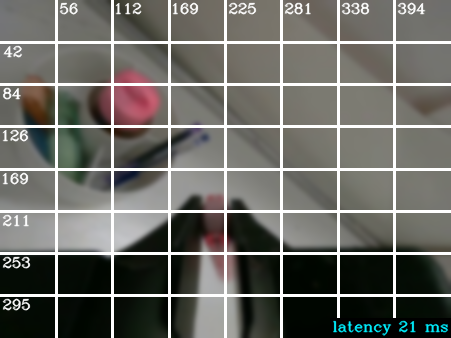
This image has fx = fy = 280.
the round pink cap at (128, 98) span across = 5 cm.
